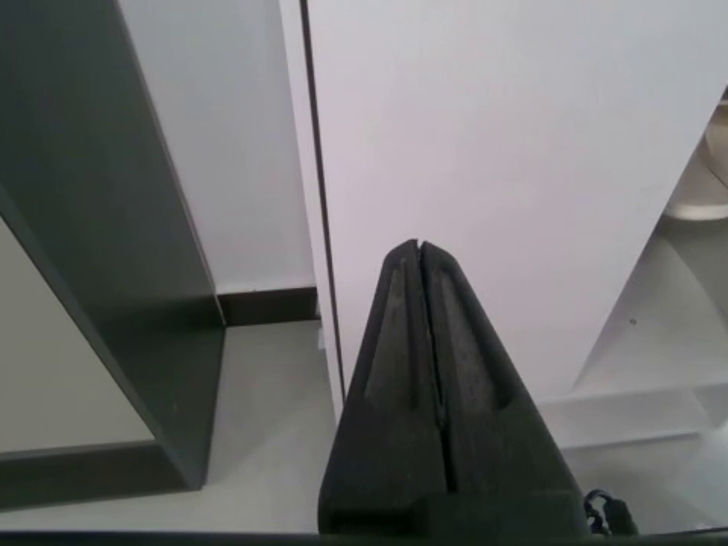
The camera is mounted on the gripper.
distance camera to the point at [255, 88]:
52.4 cm
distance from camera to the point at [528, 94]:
26.7 cm
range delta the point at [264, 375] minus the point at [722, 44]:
44.2 cm
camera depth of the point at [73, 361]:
39.7 cm
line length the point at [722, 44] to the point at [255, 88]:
41.2 cm
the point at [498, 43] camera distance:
24.6 cm
